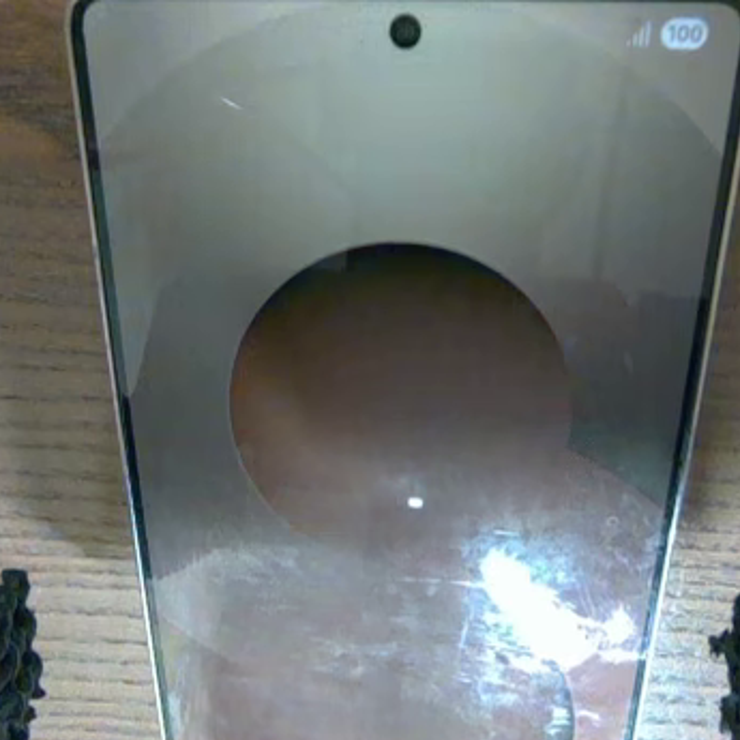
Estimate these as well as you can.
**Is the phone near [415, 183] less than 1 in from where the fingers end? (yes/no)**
No.

